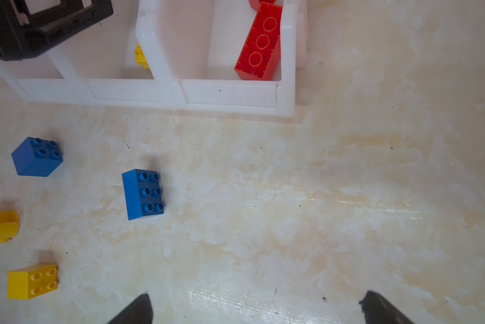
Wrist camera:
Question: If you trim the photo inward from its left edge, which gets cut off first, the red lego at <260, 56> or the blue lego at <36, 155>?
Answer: The blue lego.

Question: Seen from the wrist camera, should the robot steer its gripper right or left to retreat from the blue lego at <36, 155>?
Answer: Right.

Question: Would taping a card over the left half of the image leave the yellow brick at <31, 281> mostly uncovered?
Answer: No.

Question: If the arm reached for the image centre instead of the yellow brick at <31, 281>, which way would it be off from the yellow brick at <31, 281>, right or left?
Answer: Right.

